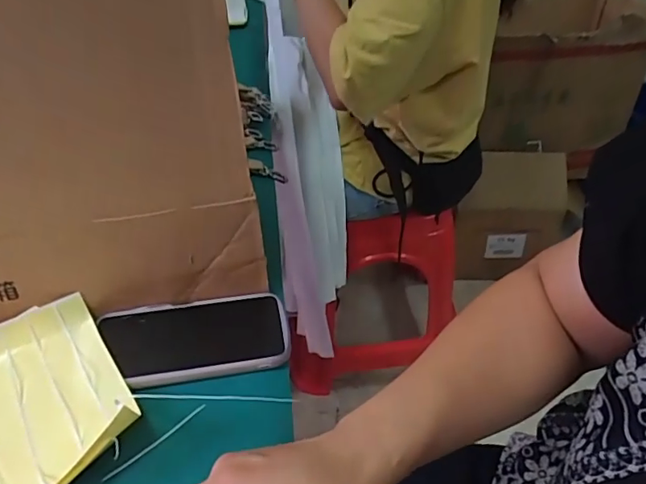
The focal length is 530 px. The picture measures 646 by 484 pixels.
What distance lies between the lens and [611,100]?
1330 millimetres

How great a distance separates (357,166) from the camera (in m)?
0.905

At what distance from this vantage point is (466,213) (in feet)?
4.558

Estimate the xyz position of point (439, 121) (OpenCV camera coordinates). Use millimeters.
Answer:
(183, -188, 821)

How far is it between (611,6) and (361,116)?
1.047m

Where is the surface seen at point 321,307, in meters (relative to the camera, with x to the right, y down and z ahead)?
(-0.003, 0.129, 1.034)

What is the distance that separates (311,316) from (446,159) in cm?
39.7

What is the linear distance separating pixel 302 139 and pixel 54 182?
0.543m

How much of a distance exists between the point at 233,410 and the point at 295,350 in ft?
2.757

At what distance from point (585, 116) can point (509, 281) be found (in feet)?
3.825

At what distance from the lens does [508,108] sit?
125.4 cm

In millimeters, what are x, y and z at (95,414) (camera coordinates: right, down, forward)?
(-174, 132, 406)

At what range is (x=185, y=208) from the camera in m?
0.461

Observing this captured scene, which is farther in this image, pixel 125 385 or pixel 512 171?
pixel 512 171

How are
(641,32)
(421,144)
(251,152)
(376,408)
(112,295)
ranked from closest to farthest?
1. (376,408)
2. (112,295)
3. (251,152)
4. (421,144)
5. (641,32)

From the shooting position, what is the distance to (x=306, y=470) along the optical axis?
9.56 inches

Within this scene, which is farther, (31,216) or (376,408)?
(31,216)

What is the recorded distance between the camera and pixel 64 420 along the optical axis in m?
0.407

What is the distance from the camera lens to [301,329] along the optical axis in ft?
3.465

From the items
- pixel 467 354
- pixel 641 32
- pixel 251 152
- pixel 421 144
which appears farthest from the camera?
pixel 641 32

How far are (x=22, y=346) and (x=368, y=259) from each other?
70.1 cm

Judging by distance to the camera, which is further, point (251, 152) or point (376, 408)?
point (251, 152)

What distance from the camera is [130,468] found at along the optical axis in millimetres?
387
